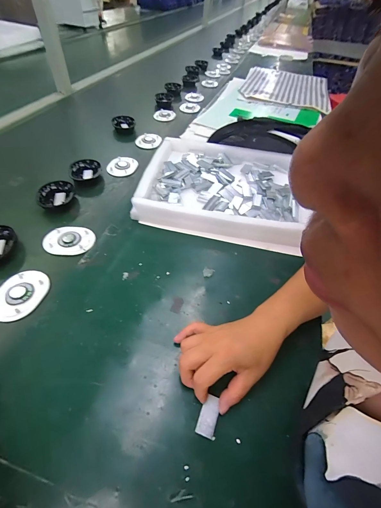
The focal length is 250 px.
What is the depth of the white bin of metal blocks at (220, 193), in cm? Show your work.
Edges: (138, 183), (309, 217)
True size ≈ 40.8 cm
Apparent size = √((309 − 138)² + (217 − 183)²) = 174 px
Depth = focal length × true size ÷ apparent size = 250 × 40.8 ÷ 174 = 58.6 cm
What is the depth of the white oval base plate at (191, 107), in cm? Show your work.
Edges: (179, 107), (199, 109)
True size ≈ 7.9 cm
Apparent size = √((199 − 179)² + (109 − 107)²) = 20 px
Depth = focal length × true size ÷ apparent size = 250 × 7.9 ÷ 20 = 98.8 cm
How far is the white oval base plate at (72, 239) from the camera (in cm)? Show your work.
Edges: (42, 241), (95, 241)
True size ≈ 10.2 cm
Apparent size = 95 − 42 = 53 px
Depth = focal length × true size ÷ apparent size = 250 × 10.2 ÷ 53 = 48.1 cm
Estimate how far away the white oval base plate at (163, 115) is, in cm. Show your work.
Edges: (153, 114), (175, 117)
True size ≈ 7.8 cm
Apparent size = √((175 − 153)² + (117 − 114)²) = 22 px
Depth = focal length × true size ÷ apparent size = 250 × 7.8 ÷ 22 = 88.6 cm
